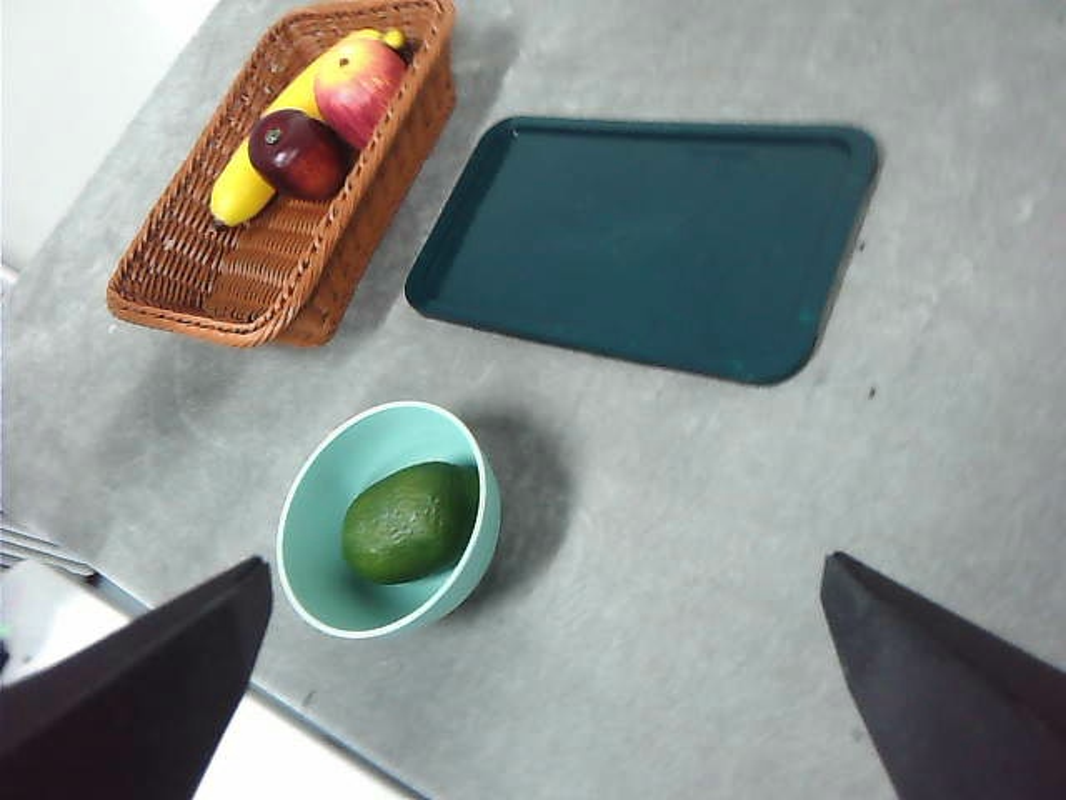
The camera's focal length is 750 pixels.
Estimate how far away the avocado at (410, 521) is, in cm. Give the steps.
True size ≈ 5.7 cm
Endpoints: (410, 467), (410, 580)
Size in the image = 580 - 467 = 113 px
Distance from the camera = focal length × true size / size in the image = 750 × 5.7 / 113 = 37.8 cm
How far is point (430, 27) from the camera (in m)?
0.515
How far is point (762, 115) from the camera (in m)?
0.450
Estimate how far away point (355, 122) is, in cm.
52.4
